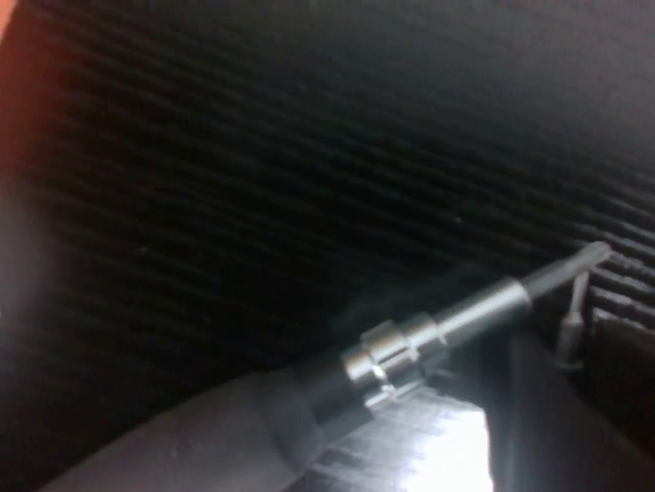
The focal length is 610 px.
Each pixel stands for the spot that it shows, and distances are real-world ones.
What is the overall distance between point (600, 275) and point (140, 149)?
0.08 m

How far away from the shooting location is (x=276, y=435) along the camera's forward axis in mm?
99

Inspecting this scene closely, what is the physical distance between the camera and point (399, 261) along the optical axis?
0.354 feet

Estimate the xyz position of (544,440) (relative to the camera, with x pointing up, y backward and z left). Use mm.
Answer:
(-23, -78, -28)

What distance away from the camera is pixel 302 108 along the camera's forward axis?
0.10 metres

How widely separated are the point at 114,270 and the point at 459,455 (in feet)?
0.23

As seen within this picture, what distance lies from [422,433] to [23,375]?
0.07 meters

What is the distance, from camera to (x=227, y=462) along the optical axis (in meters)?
0.09

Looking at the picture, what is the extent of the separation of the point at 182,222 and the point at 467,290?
51 mm

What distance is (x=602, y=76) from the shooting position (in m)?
0.11

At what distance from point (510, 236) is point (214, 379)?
5.8 centimetres

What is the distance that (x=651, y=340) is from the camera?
10.7 cm

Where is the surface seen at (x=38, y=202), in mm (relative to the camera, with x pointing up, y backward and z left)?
(8, -99, 45)

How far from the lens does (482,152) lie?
0.351 feet

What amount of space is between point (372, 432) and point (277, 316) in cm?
2.7

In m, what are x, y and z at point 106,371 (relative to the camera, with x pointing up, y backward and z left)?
(-0.020, -0.104, 0.036)

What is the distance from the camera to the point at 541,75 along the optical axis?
0.349 feet

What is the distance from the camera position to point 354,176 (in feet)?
0.34
